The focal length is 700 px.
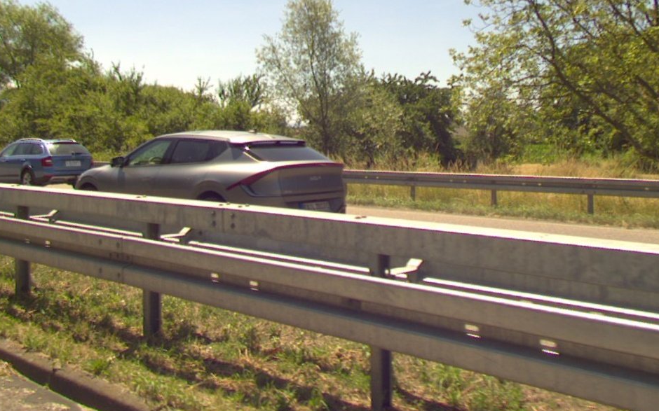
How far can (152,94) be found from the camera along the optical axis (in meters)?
31.7

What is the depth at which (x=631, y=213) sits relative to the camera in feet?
44.3

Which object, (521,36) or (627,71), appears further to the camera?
(521,36)

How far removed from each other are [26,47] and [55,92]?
523 inches

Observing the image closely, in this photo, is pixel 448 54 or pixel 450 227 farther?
pixel 448 54

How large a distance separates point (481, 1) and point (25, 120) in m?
28.3

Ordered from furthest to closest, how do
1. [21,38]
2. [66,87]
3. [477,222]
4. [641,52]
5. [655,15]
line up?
[21,38], [66,87], [641,52], [655,15], [477,222]

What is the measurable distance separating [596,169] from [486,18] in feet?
29.4

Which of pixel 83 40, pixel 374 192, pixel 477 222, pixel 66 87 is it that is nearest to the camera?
pixel 374 192

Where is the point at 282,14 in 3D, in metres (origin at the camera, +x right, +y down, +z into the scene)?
(-1.74, -6.85, 25.17)

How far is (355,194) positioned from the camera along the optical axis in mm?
7097

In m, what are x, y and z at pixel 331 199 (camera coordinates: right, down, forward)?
(0.03, -0.06, 7.25)

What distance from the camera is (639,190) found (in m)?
12.5

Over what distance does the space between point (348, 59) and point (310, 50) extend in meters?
1.76

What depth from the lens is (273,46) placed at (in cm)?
2510

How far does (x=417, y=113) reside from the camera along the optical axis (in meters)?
62.3

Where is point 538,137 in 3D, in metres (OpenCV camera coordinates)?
(7.24, -2.30, 24.31)

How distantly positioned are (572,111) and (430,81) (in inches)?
1414

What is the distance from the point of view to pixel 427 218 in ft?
22.6

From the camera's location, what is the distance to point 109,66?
3158 centimetres

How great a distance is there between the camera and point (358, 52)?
2488 cm

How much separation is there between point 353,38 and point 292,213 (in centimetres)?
1782
